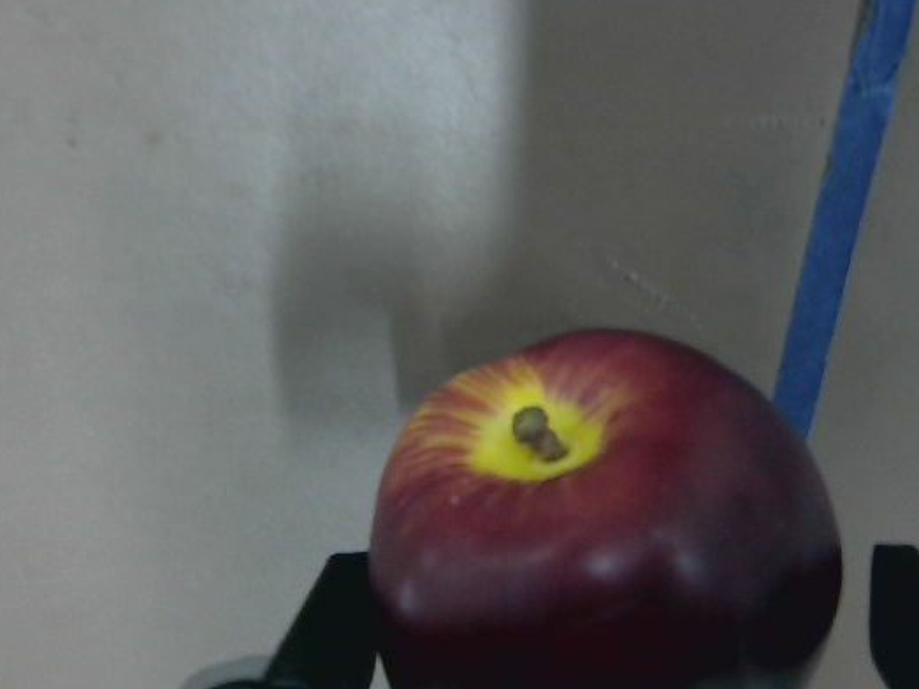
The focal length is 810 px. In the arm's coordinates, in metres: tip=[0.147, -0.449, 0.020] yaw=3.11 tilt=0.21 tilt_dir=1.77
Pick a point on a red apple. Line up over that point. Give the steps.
Red apple: at (603, 517)
Going straight down, the gripper lands at: (605, 496)
Error right in the picture ≈ -0.005 m
Error up in the picture ≈ 0.030 m, after correcting for the viewing angle (in raw pixels, the point is below the landing spot)
Picture right, in the arm's axes = (cos(yaw), sin(yaw)) = (cos(3.11), sin(3.11)) = (-1.000, 0.032)
Picture up, in the arm's axes = (-sin(yaw), cos(yaw)) = (-0.032, -1.000)
Move = error right × picture right + error up × picture up = -0.005 × (-1.000, 0.032) + 0.030 × (-0.032, -1.000) = (0.004, -0.030) m
Target = tip + move = (0.147, -0.449) + (0.004, -0.030) = (0.151, -0.479) m
Distance to move = √(0.004² + (-0.030)²) = 0.030 m
Lined up before moving (within 0.02 m)? 0.030 ≥ 0.02, so no
